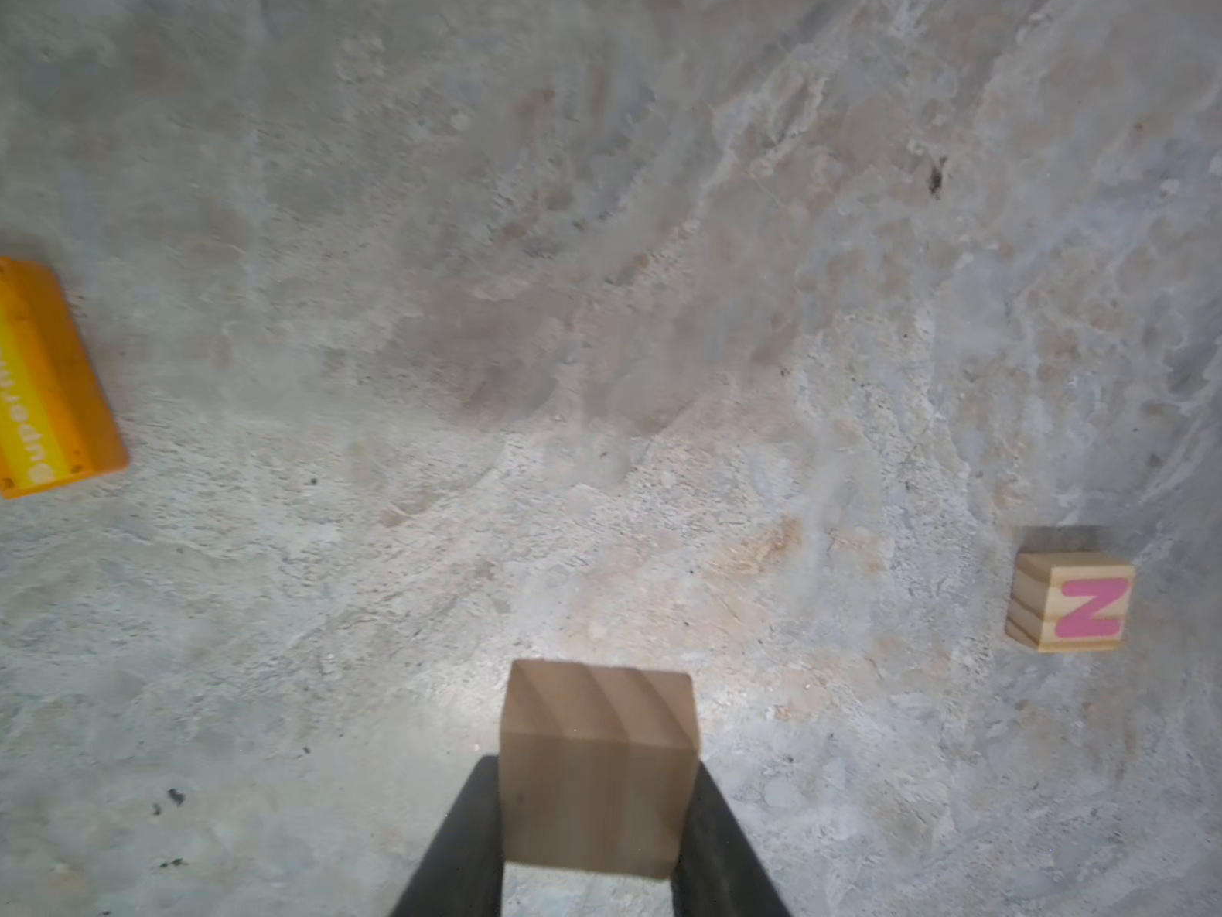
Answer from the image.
[request] Let me know whether the plain wood cube near [597, 776] exceeds 7 centimeters in width.
[reply] No
[request] Say the depth of the plain wood cube near [597, 776].
[reply] Approximately 7.7 centimeters
